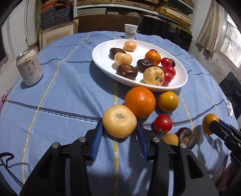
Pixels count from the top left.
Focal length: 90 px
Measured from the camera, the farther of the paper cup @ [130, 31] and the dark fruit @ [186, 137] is the paper cup.
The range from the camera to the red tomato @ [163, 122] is one hundred fifteen millimetres.
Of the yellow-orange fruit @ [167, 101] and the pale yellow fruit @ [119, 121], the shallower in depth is the pale yellow fruit.
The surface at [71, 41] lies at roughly three hundred fifty-eight millimetres from the camera.
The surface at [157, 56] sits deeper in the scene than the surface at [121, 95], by forty-two millimetres.
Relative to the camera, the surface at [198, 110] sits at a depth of one hundred fifty-seven millimetres.
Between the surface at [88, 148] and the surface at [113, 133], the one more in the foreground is the surface at [88, 148].
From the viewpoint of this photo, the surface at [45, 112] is one hundred twenty-seven millimetres away.
